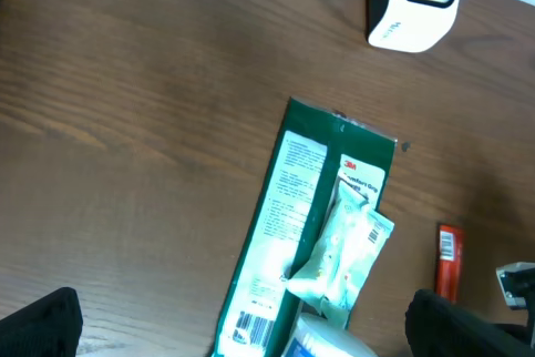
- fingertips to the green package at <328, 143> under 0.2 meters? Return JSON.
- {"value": false}
